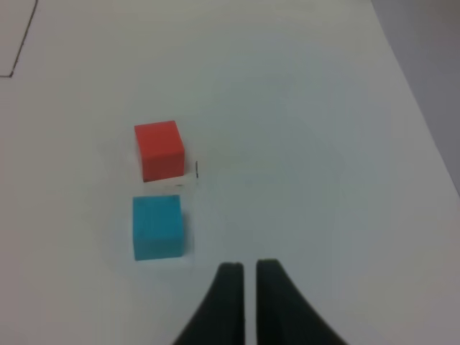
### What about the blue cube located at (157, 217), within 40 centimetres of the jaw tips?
Yes

